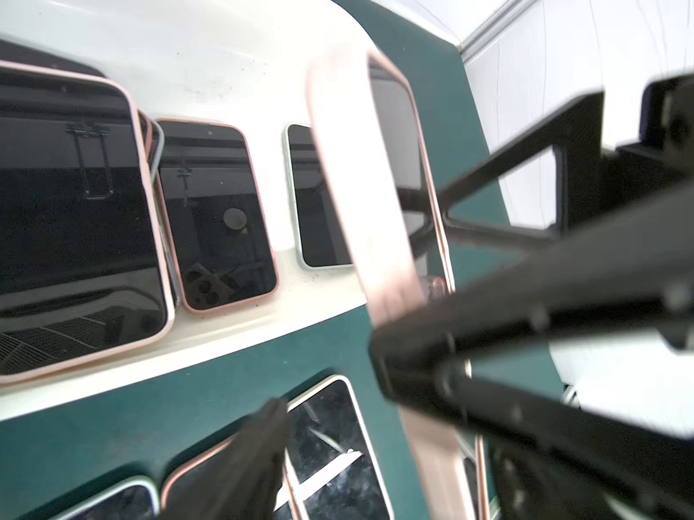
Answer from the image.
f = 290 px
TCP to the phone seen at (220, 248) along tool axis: 15.0cm
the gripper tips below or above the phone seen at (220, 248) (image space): below
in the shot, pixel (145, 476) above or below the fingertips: below
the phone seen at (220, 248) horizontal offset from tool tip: left 13.6cm
